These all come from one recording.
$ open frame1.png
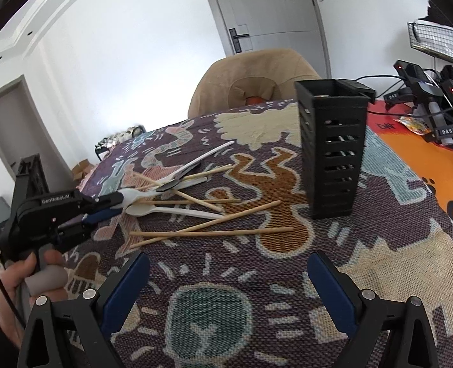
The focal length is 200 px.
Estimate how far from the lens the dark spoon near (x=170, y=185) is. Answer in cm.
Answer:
29.3
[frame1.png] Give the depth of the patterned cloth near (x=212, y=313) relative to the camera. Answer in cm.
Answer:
13.6
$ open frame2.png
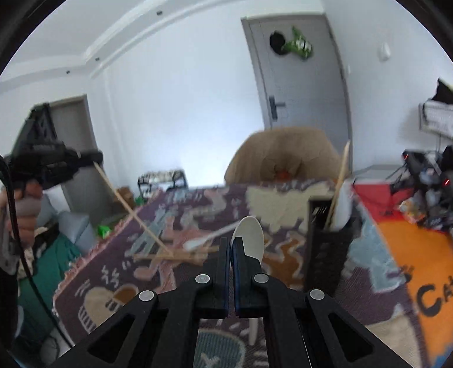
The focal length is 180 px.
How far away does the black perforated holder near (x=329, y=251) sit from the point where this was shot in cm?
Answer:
15.4
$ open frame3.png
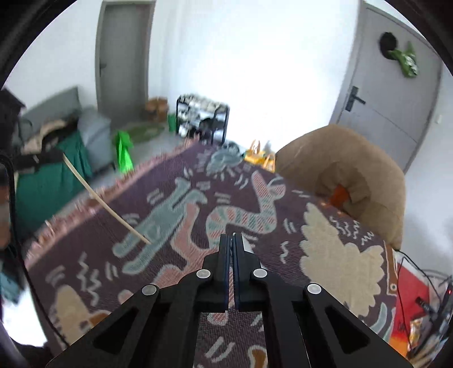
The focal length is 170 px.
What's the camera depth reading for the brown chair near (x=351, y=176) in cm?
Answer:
49.1
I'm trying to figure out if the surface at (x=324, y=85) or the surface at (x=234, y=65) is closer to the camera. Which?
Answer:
surface at (x=324, y=85)
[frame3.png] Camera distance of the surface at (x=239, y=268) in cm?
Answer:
8.6
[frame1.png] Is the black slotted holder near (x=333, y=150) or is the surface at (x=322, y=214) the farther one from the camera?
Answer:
surface at (x=322, y=214)
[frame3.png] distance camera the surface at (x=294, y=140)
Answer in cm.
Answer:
59.6
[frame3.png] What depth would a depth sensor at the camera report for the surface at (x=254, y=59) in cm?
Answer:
125.8
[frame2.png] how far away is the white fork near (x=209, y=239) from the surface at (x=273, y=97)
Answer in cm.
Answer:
155.9
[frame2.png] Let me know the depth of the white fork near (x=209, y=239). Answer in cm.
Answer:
37.2
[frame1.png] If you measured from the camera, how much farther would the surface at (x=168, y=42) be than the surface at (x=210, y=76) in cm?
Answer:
62.4
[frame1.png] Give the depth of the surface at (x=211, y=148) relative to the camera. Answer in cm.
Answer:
36.7
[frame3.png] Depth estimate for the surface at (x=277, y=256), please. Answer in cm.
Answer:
28.2
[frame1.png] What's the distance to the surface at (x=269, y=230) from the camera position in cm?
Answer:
18.7
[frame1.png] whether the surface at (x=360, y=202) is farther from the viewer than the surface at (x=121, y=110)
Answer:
no
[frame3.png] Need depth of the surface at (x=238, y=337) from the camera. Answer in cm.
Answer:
17.8
